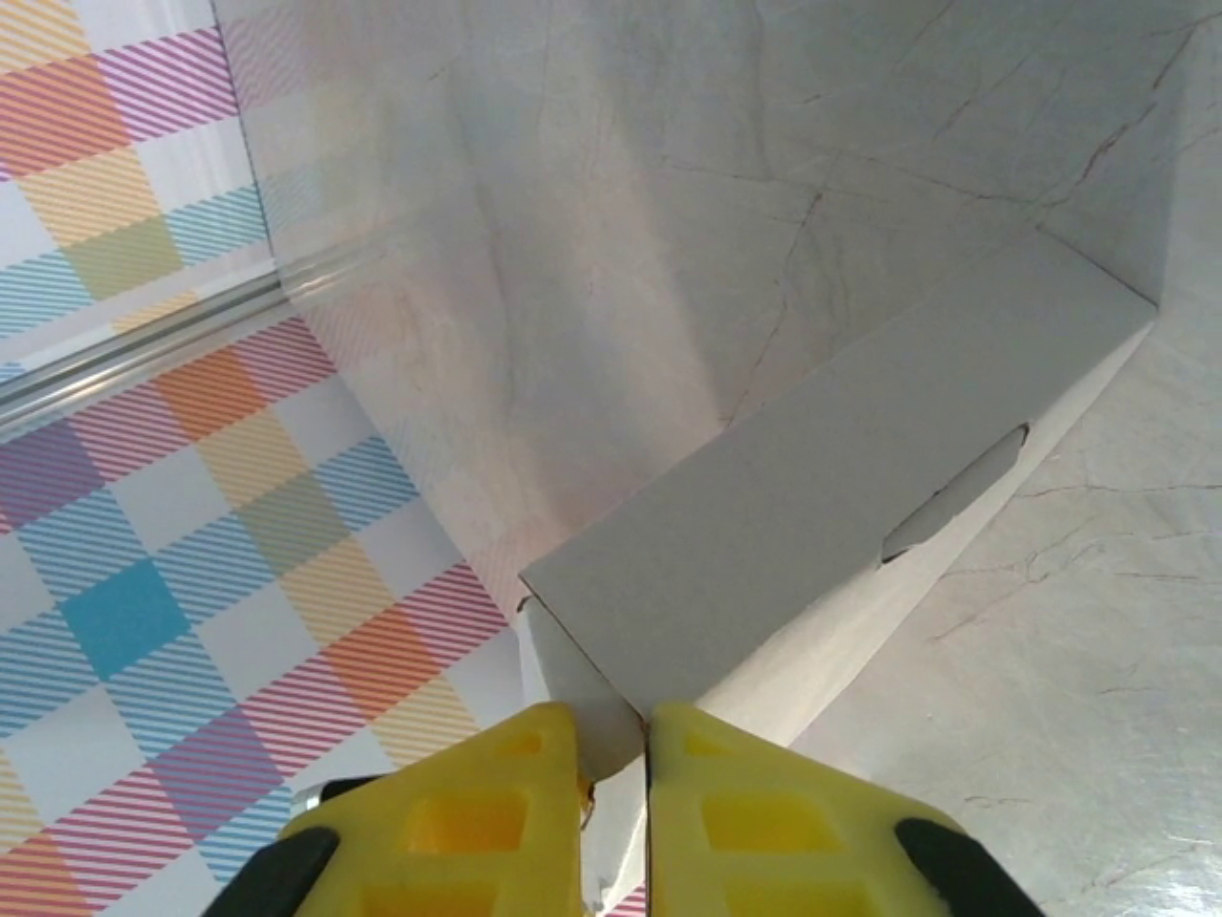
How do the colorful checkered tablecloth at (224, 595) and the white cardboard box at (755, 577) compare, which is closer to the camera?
the white cardboard box
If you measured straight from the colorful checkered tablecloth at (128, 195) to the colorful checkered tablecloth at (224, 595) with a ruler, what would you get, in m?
~0.380 metres
